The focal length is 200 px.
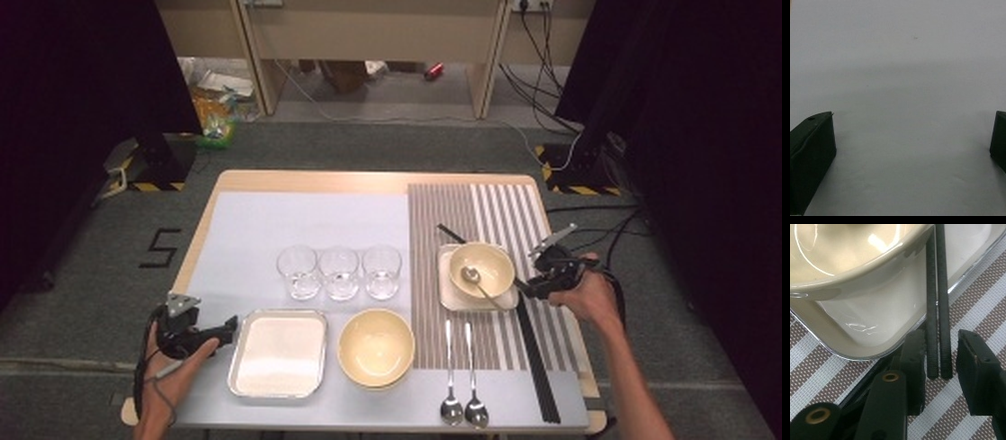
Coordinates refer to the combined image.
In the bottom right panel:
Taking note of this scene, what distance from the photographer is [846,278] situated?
0.067m

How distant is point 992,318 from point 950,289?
0.035 m

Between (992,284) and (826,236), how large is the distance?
11.4 cm

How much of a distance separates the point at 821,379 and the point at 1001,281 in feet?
0.459

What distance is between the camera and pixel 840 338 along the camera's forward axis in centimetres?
12.8

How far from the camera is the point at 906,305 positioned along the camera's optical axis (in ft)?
0.441

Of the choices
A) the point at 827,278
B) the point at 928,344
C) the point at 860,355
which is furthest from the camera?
the point at 860,355

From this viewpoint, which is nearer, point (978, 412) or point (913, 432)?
point (978, 412)

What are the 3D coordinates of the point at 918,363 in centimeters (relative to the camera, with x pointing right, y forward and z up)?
(0.8, 7.3, -1.2)

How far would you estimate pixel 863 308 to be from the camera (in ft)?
0.451

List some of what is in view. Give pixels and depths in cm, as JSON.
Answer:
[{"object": "bowl", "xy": [823, 261], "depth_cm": 12.8}, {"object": "tray", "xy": [844, 353], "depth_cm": 11.7}]

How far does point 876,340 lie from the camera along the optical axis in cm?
13.4

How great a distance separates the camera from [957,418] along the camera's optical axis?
0.123 metres

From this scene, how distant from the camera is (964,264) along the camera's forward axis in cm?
13.3

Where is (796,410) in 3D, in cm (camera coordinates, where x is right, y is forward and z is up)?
(-6.5, 13.5, -5.0)

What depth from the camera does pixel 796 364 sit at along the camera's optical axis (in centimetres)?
13.8

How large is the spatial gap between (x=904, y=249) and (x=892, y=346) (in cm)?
5.6
